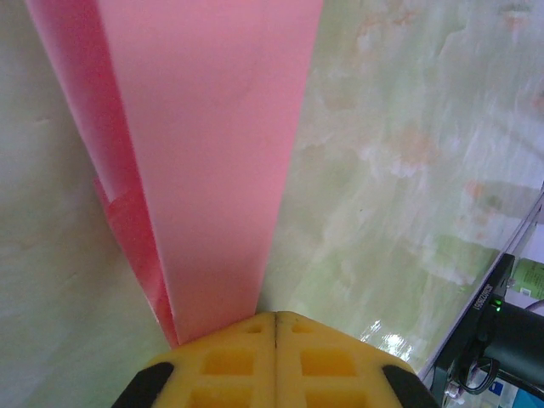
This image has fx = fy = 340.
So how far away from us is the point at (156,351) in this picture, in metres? It's about 0.070 metres away.
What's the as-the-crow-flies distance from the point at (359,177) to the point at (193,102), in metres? Approximately 0.065 metres.
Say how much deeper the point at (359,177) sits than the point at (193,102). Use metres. 0.047 metres more distance.
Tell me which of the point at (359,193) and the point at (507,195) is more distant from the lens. It's the point at (507,195).
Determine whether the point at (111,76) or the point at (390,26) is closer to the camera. The point at (111,76), by the look of it.
